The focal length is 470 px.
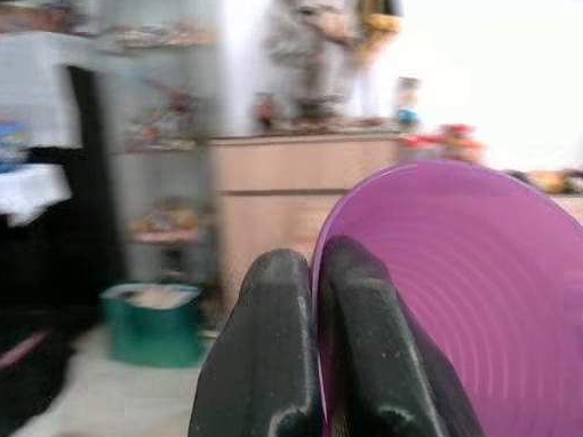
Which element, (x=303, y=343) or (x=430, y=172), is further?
(x=430, y=172)

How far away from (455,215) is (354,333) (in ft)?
0.24

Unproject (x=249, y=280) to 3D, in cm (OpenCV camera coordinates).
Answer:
(-0.7, 1.1, 7.9)

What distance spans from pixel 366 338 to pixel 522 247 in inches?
3.12

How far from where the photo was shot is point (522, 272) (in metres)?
0.13

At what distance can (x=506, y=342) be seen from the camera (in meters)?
0.13

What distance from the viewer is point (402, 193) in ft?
0.40

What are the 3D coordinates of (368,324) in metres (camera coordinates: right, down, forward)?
(0.011, 0.015, 0.065)

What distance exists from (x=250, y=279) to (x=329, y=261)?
0.02 m

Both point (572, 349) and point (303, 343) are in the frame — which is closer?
point (303, 343)

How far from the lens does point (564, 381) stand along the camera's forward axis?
116 mm

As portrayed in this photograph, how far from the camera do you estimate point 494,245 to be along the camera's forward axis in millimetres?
127

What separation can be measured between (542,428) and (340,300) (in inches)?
3.04

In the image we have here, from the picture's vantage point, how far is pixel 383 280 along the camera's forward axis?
76 mm

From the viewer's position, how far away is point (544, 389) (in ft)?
0.39

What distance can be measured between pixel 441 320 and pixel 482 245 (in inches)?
1.07

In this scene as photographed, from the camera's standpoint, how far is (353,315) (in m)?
0.07

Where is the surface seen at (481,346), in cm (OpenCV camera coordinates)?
(5.4, 3.6, 13.2)

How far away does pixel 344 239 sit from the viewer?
0.09 meters

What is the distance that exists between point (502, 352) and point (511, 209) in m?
0.04
